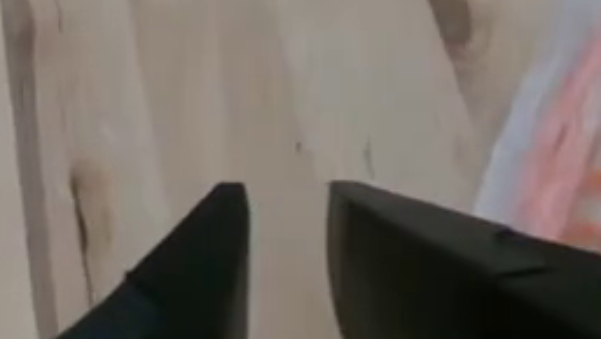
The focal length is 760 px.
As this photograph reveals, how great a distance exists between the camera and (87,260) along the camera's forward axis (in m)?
0.21

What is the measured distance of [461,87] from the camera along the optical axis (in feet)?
0.68

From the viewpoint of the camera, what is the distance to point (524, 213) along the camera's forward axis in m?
0.19

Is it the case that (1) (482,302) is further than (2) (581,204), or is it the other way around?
(2) (581,204)

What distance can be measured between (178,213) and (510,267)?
0.15m

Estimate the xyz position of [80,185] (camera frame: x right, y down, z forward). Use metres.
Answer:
(-0.063, 0.005, 0.213)

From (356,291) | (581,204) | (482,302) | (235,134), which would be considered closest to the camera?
(482,302)

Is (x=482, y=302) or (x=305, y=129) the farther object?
(x=305, y=129)

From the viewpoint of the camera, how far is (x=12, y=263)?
209 millimetres

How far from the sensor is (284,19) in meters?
0.22

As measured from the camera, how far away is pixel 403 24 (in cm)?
21.5

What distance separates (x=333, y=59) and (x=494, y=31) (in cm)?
4.4

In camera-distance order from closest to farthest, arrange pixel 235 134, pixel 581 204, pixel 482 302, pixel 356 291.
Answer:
1. pixel 482 302
2. pixel 356 291
3. pixel 581 204
4. pixel 235 134

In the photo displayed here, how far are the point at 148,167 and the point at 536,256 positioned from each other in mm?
155

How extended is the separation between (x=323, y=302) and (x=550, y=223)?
0.188 ft

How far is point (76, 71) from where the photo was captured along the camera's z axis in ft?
0.74

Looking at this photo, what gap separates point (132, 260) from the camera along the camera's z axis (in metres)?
0.20

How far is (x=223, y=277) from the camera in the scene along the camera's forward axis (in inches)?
2.86

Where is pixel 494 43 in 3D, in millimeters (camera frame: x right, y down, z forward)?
(52, -35, 209)

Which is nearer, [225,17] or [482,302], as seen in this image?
[482,302]

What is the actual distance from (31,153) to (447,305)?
0.17 meters

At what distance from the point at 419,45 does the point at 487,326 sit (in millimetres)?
155

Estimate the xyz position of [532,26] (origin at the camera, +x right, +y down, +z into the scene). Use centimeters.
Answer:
(6.2, -3.9, 20.9)
